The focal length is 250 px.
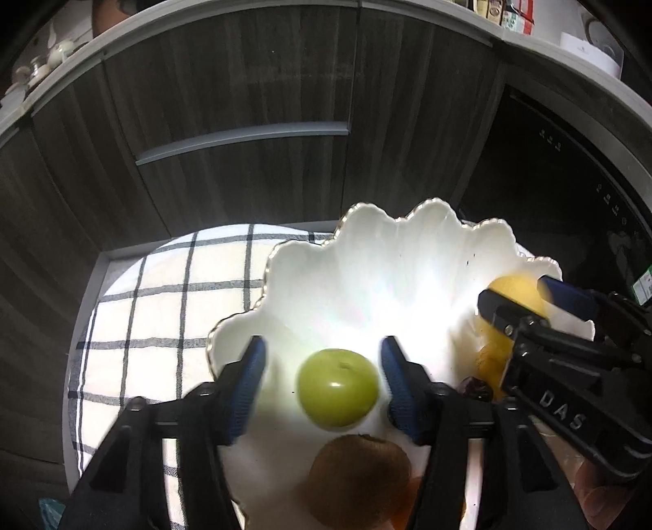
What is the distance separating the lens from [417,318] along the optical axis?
7.53 inches

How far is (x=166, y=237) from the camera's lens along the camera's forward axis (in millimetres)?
749

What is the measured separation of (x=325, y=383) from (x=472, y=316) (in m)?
0.146

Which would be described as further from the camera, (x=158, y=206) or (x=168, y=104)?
(x=158, y=206)

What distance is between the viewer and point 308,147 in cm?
58.0

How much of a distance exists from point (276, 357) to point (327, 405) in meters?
0.043

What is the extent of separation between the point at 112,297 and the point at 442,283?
0.326 metres

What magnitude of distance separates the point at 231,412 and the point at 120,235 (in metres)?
0.970

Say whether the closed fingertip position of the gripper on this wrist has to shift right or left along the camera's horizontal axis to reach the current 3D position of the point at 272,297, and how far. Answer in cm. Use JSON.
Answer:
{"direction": "left", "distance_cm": 3.0}

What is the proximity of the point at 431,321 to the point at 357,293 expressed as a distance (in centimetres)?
7.0

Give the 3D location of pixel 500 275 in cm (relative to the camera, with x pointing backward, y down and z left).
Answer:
(-17.9, -0.2, -15.3)

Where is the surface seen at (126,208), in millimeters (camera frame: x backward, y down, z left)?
(-605, -224, 639)

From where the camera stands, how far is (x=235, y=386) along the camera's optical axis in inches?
2.78

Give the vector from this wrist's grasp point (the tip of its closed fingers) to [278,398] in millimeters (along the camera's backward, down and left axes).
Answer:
(-7, 38, 27)

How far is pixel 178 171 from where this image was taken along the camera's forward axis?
1.838 feet

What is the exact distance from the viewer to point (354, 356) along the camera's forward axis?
0.133 metres

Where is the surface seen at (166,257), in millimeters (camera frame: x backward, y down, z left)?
(-229, -22, 167)

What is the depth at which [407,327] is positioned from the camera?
188 mm

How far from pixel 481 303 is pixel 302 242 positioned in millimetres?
116

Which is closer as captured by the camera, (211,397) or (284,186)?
(211,397)

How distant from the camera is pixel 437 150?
0.608m

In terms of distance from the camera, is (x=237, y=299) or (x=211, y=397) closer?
(x=211, y=397)

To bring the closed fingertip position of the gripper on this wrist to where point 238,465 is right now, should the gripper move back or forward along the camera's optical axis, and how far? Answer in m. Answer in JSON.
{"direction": "back", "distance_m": 0.035}

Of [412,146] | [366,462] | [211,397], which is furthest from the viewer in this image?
[412,146]

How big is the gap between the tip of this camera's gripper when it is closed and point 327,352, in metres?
0.007

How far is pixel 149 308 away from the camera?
0.641ft

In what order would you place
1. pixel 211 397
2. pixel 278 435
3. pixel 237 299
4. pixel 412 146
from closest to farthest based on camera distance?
pixel 211 397 < pixel 278 435 < pixel 237 299 < pixel 412 146
